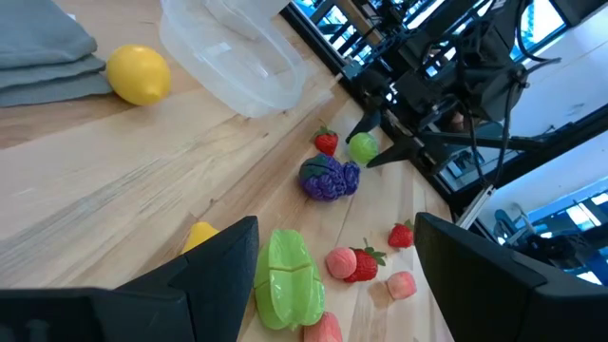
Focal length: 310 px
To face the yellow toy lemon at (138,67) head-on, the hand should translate 13.3 centimetres left and 5.2 centimetres up.
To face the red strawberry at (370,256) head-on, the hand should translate 5.5 centimetres right and 13.1 centimetres down.
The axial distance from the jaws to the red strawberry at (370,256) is 17.0 centimetres.
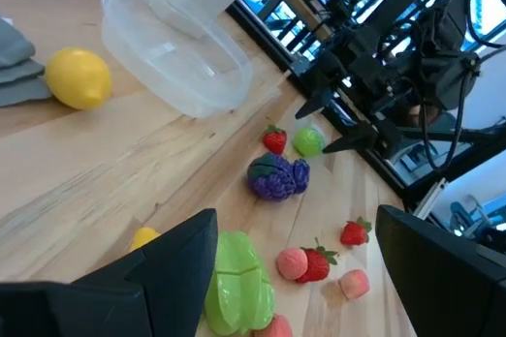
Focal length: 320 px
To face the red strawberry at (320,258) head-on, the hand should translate 4.3 centimetres right and 13.9 centimetres down.
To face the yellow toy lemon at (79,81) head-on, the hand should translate 14.4 centimetres left and 3.6 centimetres up.
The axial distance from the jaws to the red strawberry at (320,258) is 16.8 centimetres.
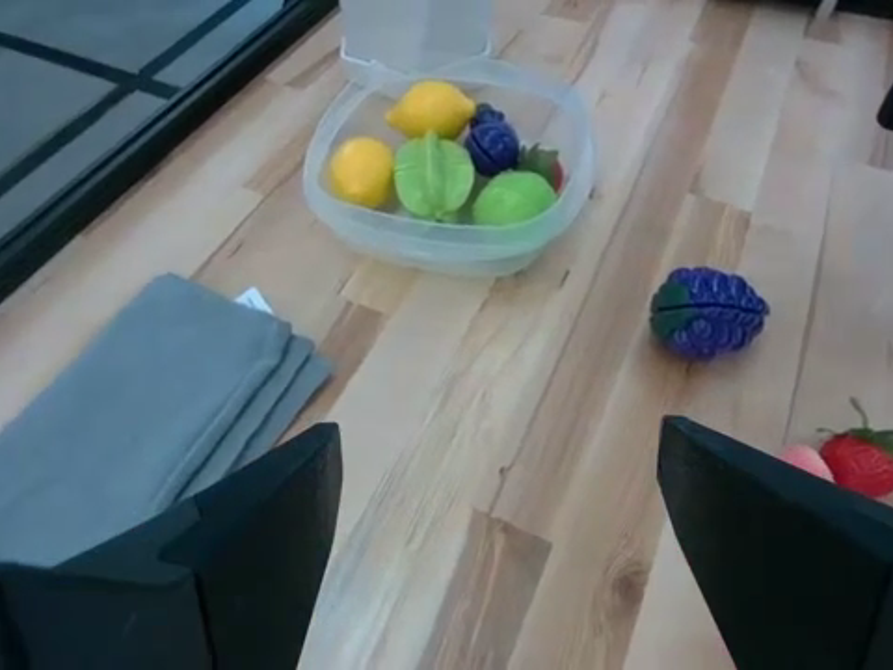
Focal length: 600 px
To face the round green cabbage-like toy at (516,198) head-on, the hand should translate 3.2 centimetres right and 1.5 centimetres up.
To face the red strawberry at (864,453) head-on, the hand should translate 18.1 centimetres right and 8.4 centimetres down.
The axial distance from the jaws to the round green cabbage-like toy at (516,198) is 25.5 centimetres.
